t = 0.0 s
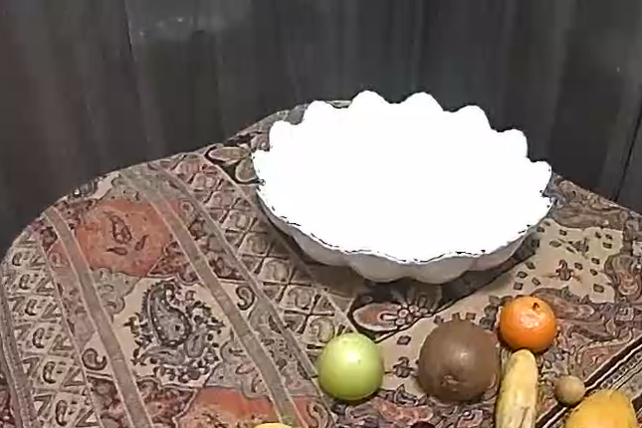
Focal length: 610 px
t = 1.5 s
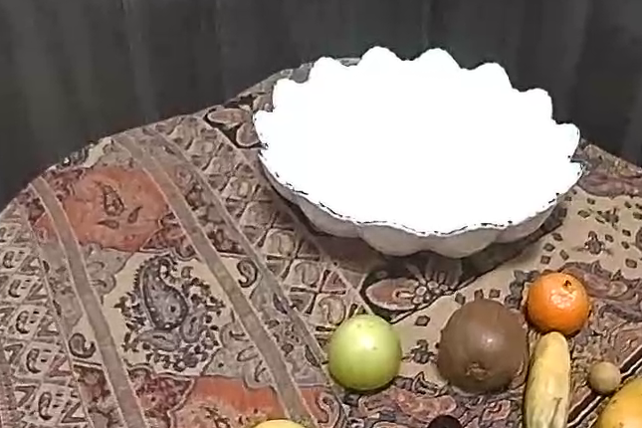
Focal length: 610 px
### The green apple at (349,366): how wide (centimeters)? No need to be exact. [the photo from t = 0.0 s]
5 centimeters.

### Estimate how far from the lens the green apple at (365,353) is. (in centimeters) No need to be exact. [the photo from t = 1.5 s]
38 centimeters.

